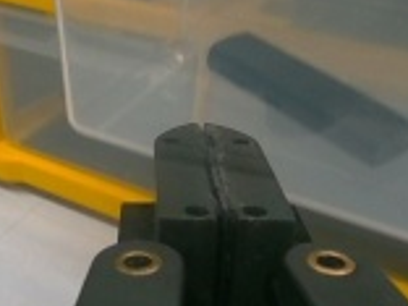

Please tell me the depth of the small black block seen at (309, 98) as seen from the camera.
About 7 in.
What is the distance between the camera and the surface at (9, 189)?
About 12 in.
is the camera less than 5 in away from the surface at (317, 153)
Nope.
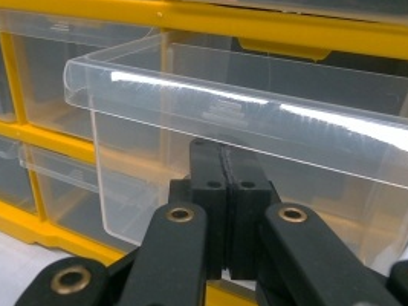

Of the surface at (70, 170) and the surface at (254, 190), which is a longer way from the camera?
The surface at (70, 170).
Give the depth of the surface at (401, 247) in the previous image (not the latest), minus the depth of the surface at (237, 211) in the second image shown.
6 in.
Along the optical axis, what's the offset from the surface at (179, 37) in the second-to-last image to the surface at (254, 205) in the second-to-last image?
About -4 in.
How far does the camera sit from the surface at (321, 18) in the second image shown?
About 5 in.
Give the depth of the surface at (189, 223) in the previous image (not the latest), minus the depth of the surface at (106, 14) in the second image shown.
-4 in.
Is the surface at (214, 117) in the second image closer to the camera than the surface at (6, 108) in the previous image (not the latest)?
Yep.
